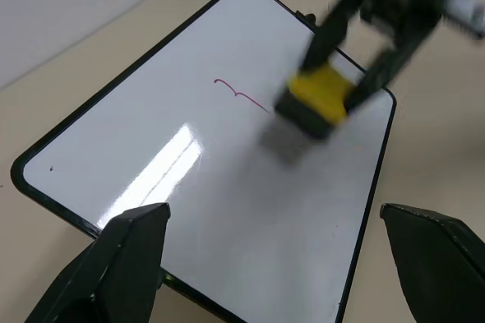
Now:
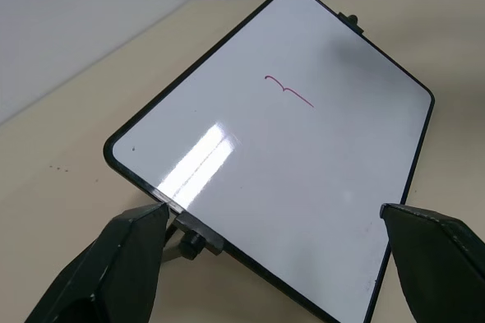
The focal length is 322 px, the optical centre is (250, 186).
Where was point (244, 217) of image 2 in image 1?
[189, 243]
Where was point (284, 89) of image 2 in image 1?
[236, 93]
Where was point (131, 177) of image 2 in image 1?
[48, 203]
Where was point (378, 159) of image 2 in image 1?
[339, 167]
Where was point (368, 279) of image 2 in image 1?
[331, 302]
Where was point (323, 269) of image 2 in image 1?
[281, 296]
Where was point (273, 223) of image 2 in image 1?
[223, 247]
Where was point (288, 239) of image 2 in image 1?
[240, 265]
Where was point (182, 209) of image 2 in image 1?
hidden
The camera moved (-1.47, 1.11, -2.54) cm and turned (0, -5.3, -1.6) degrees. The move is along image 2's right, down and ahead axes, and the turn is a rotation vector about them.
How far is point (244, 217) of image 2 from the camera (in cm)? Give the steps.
Same point in image 1: (189, 243)
Lens distortion: small
Without the rotation = (189, 243) rotated by (0, 5.3, 1.6) degrees = (218, 241)
Parallax in x = 218 - 244 = -26 px
Pixels from centre = 218 - 250 = -32 px
Depth = (focal length · move right - pixels from centre · move ahead) / parallax = (322 · (-1.47) - (-32) · (-2.54)) / (-26) = (-473.34 - 81.28) / (-26) = -554.62 / (-26) = 21.3 cm
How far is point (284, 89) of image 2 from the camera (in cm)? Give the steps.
Same point in image 1: (236, 93)
Lens distortion: small
Without the rotation = (236, 93) rotated by (0, 5.3, 1.6) degrees = (268, 93)
Parallax in x = 268 - 284 = -16 px
Pixels from centre = 268 - 250 = 18 px
Depth = (focal length · move right - pixels from centre · move ahead) / parallax = (322 · (-1.47) - 18 · (-2.54)) / (-16) = (-473.34 - (-45.72)) / (-16) = -427.62 / (-16) = 26.7 cm
